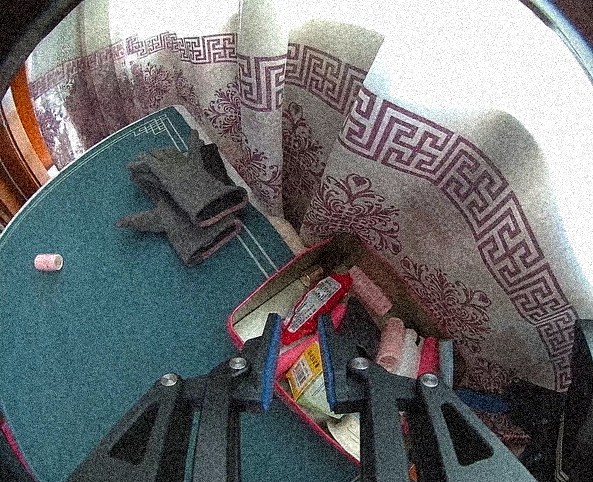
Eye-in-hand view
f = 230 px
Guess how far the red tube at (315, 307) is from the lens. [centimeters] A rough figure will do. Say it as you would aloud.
twenty-four centimetres
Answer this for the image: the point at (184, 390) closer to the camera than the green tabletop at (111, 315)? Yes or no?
yes
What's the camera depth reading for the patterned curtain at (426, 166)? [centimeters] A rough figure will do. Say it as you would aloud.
thirteen centimetres
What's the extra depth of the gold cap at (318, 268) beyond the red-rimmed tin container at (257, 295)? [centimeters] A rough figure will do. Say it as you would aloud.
seven centimetres
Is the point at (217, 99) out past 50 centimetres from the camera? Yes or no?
no
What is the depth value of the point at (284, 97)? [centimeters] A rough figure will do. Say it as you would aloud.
twenty centimetres
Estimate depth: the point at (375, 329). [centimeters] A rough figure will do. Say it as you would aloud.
twenty-three centimetres
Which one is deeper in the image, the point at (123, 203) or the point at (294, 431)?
the point at (123, 203)
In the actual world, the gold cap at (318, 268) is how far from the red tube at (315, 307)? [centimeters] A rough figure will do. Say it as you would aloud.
six centimetres
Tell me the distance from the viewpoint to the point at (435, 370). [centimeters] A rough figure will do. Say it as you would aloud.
twenty-two centimetres
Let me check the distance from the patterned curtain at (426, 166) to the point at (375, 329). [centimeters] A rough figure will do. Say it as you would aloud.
seventeen centimetres
